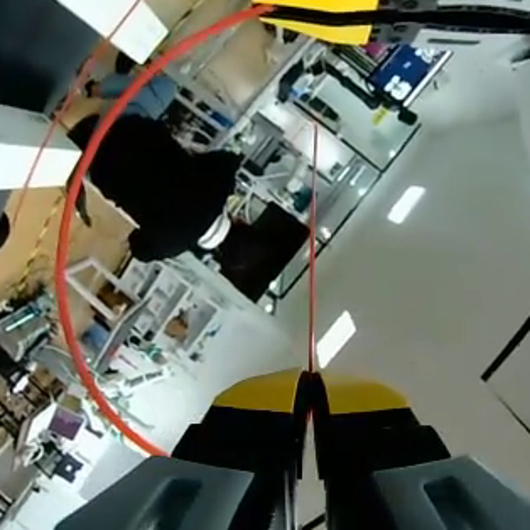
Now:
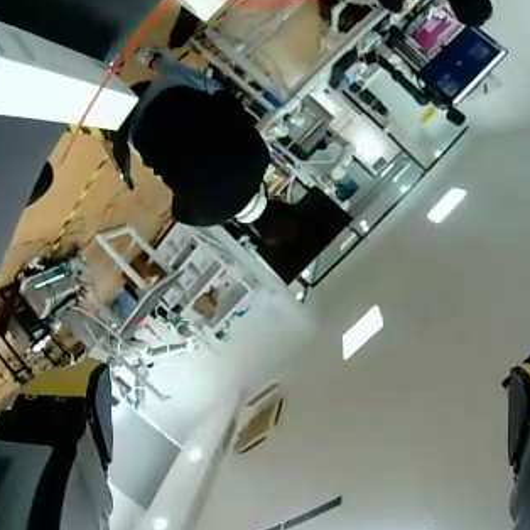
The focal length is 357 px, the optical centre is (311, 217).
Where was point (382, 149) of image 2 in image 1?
[336, 154]
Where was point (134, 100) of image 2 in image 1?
[78, 153]
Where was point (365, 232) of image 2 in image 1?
[327, 238]
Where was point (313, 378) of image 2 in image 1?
hidden
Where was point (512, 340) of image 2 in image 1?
[488, 332]
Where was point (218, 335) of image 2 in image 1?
[193, 356]
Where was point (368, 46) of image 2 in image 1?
[314, 57]
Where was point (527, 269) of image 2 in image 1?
[493, 261]
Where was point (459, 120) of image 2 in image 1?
[412, 120]
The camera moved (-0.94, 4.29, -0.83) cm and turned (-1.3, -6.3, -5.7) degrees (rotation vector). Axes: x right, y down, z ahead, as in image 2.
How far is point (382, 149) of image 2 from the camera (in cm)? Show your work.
Match in image 1: (336, 154)
Lens distortion: small
Corrected for the turn = (336, 154) rotated by (1.3, 6.3, 5.7) degrees = (383, 149)
Shift in x = 383 − 382 = 1 px, too small to triangulate
Estimated depth ≈ 617.8 cm
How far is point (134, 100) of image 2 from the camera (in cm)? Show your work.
Match in image 1: (78, 153)
Lens distortion: too large to triangulate
Estimated depth ≈ 46.1 cm
